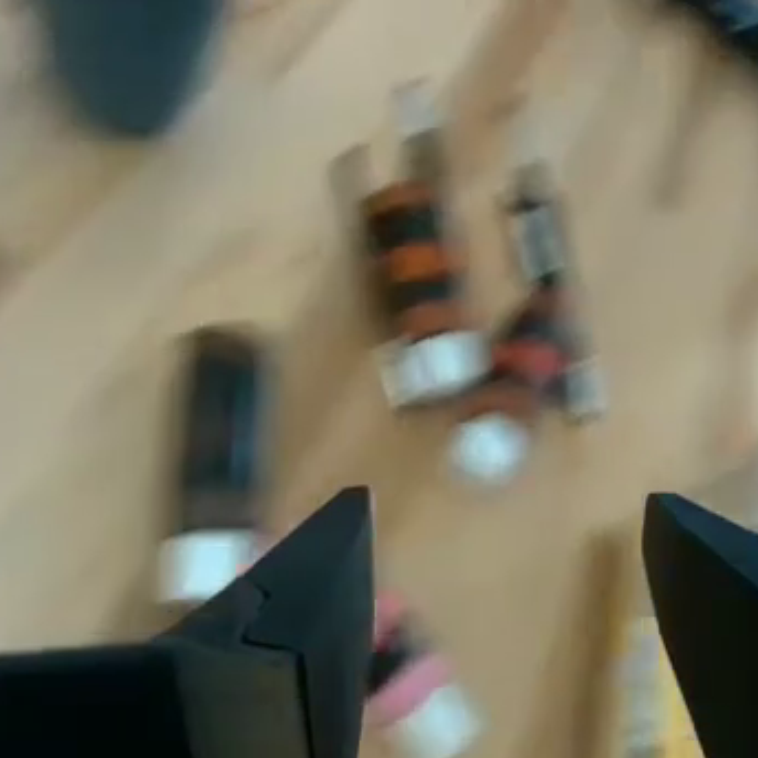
Q1. gripper aperture needed for the white cap at pixel (x=492, y=437)? Give it in centimetres. Answer in a sentence.
A1. In reality, the white cap at pixel (x=492, y=437) is 3.1 cm wide.

